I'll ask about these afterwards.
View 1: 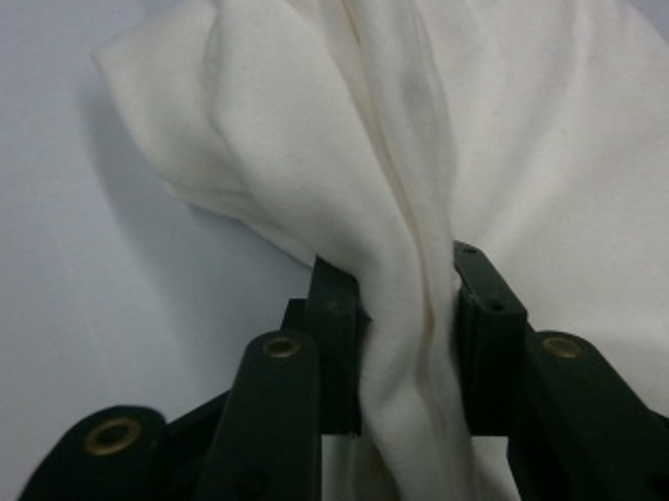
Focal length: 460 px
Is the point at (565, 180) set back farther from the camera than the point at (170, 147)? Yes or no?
Yes.
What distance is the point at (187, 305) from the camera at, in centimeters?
11.4 centimetres.
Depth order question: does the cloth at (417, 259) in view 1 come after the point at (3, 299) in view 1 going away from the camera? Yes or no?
No.
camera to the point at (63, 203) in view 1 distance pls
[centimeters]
11.7 centimetres.
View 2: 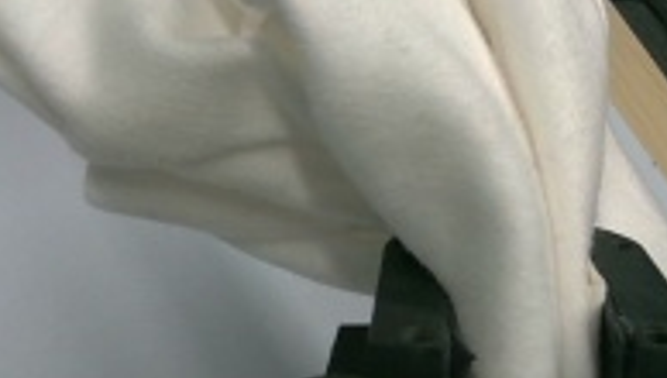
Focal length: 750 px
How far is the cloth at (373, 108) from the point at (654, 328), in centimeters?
3.9 centimetres.
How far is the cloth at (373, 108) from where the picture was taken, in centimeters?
8.3 centimetres.
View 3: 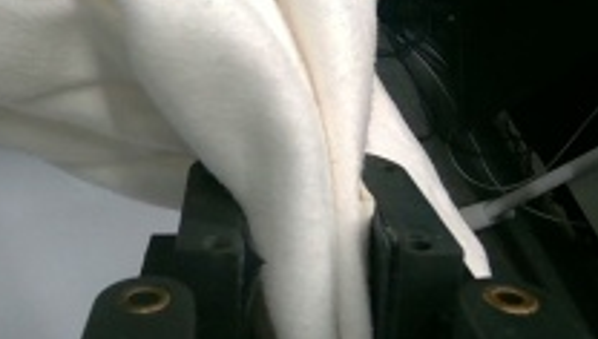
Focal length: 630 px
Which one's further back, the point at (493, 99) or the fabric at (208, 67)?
The point at (493, 99).
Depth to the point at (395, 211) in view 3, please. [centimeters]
8.8 centimetres.
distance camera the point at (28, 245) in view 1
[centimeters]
11.3 centimetres.
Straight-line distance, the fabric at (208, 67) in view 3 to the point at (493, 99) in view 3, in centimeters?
168.8 centimetres.
